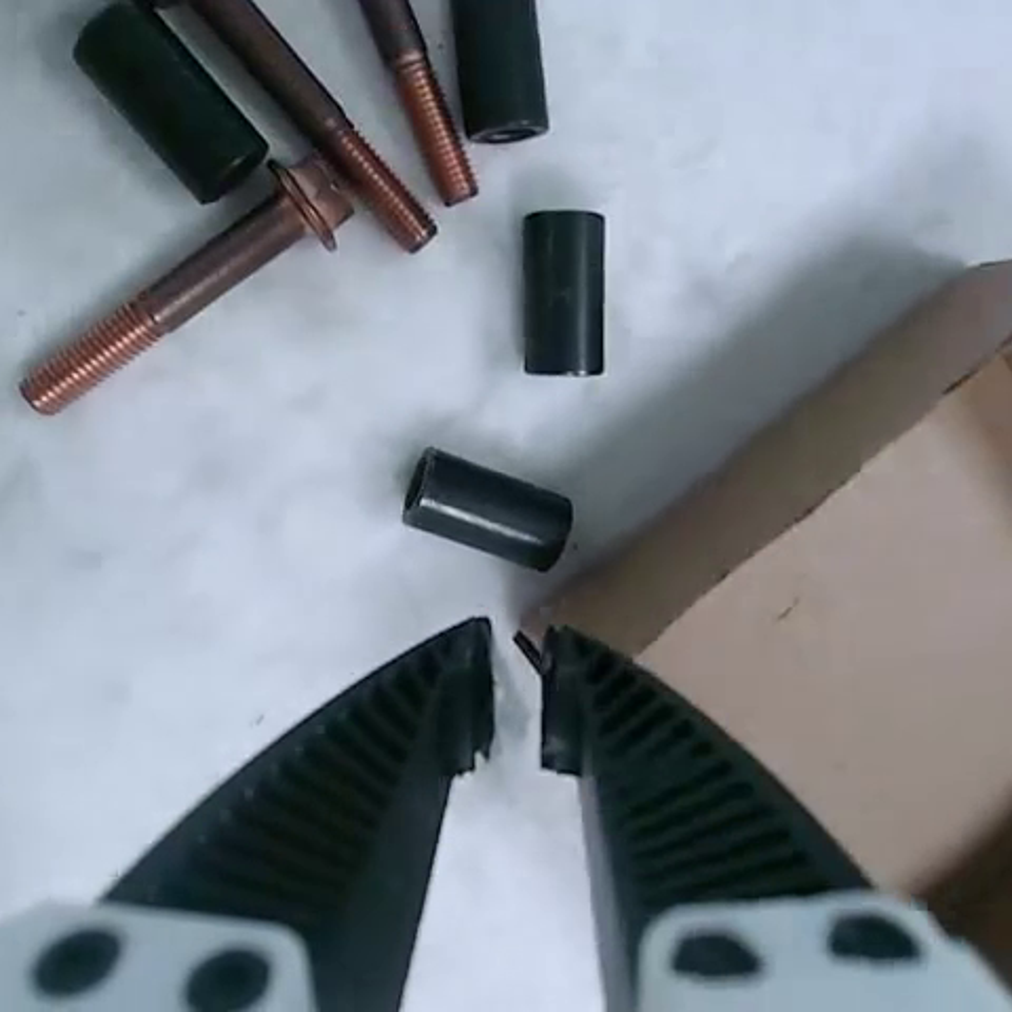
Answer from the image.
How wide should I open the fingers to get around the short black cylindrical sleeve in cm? 1.7
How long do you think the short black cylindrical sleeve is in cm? 3.6
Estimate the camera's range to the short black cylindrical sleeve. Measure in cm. 20.1
